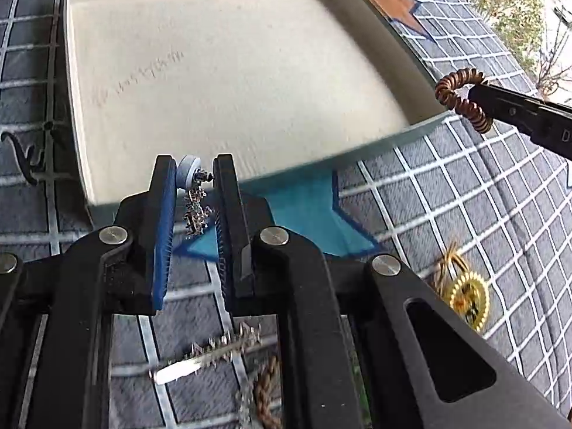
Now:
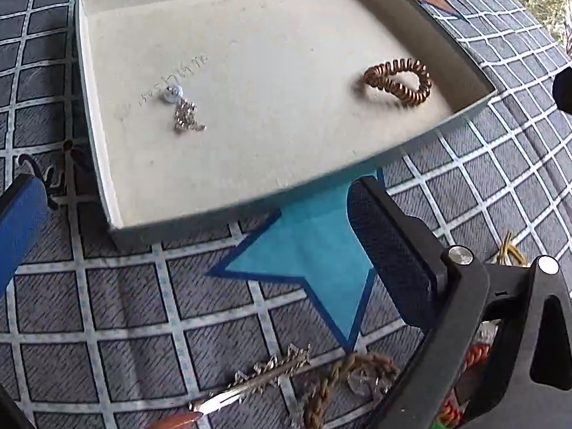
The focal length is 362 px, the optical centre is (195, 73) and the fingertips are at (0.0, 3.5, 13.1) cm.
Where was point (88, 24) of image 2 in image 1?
[73, 11]
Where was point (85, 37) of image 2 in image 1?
[70, 24]
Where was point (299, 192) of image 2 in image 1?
[258, 185]
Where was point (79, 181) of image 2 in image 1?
[57, 160]
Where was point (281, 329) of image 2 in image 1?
[234, 308]
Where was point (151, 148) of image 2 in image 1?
[126, 133]
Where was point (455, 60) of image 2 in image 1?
[417, 77]
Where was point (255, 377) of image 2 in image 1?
[210, 350]
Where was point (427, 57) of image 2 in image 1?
[390, 71]
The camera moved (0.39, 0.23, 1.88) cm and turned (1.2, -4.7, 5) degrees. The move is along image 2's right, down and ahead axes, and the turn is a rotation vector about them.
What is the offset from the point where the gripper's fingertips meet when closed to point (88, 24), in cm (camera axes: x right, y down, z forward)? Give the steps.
In image 1: (73, 11)
Lens distortion: too large to triangulate
Depth: about 29.7 cm
Right of the camera: about -9.1 cm
Down from the camera: about -4.2 cm
Offset = (right, down, depth) - fingertips = (-9.1, -4.2, 29.7) - (0.0, 3.5, 13.1) = (-9.1, -7.7, 16.6) cm
Would closing now pinch that exact spot? no
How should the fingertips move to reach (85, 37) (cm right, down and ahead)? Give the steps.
In image 1: (70, 24)
Lens distortion: too large to triangulate
Depth: about 26.4 cm
Right of the camera: about -8.3 cm
Down from the camera: about -2.7 cm
Offset = (right, down, depth) - fingertips = (-8.3, -2.7, 26.4) - (0.0, 3.5, 13.1) = (-8.3, -6.2, 13.3) cm
Would closing now pinch that exact spot? no
